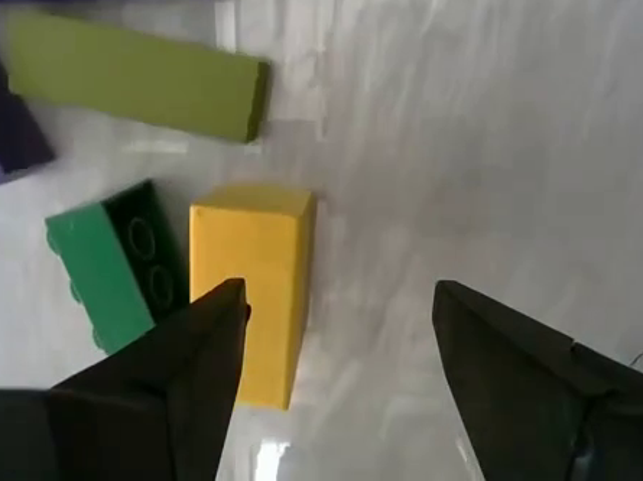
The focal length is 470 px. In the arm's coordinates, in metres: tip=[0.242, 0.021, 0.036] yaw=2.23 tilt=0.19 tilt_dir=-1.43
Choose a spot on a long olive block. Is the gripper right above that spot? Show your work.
Long olive block: at (139, 77)
Spot straight below the gripper: (339, 250)
Error right in the image ≈ -0.055 m
Error up in the image ≈ 0.053 m
Image right, in the arm's axes = (cos(yaw), sin(yaw)) = (cos(2.23), sin(2.23)) = (-0.612, 0.790)
Image up, in the arm's axes = (-sin(yaw), cos(yaw)) = (-0.790, -0.612)
Move = error right × image right + error up × image up = -0.055 × (-0.612, 0.790) + 0.053 × (-0.790, -0.612) = (-0.008, -0.076) m
Target = tip + move = (0.242, 0.021) + (-0.008, -0.076) = (0.234, -0.055) m
Distance to move = √((-0.008)² + (-0.076)²) = 0.076 m
Lined up (within 0.02 m)? 0.076 ≥ 0.02, so no
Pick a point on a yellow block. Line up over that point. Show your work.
Yellow block: at (255, 279)
Spot straight below the gripper: (339, 250)
Error right in the image ≈ -0.021 m
Error up in the image ≈ 0.001 m
Image right, in the arm's axes = (cos(yaw), sin(yaw)) = (cos(2.23), sin(2.23)) = (-0.612, 0.790)
Image up, in the arm's axes = (-sin(yaw), cos(yaw)) = (-0.790, -0.612)
Move = error right × image right + error up × image up = -0.021 × (-0.612, 0.790) + 0.001 × (-0.790, -0.612) = (0.012, -0.017) m
Target = tip + move = (0.242, 0.021) + (0.012, -0.017) = (0.254, 0.004) m
Distance to move = √(0.012² + (-0.017)²) = 0.021 m
Lined up before the move (within 0.02 m)? 0.021 ≥ 0.02, so no
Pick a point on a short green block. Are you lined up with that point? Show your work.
Short green block: at (116, 279)
Spot straight below the gripper: (339, 250)
Error right in the image ≈ -0.061 m
Error up in the image ≈ -0.002 m
Image right, in the arm's axes = (cos(yaw), sin(yaw)) = (cos(2.23), sin(2.23)) = (-0.612, 0.790)
Image up, in the arm's axes = (-sin(yaw), cos(yaw)) = (-0.790, -0.612)
Move = error right × image right + error up × image up = -0.061 × (-0.612, 0.790) + (-0.002) × (-0.790, -0.612) = (0.039, -0.047) m
Target = tip + move = (0.242, 0.021) + (0.039, -0.047) = (0.281, -0.026) m
Distance to move = √(0.039² + (-0.047)²) = 0.061 m
Lined up (within 0.02 m)? 0.061 ≥ 0.02, so no
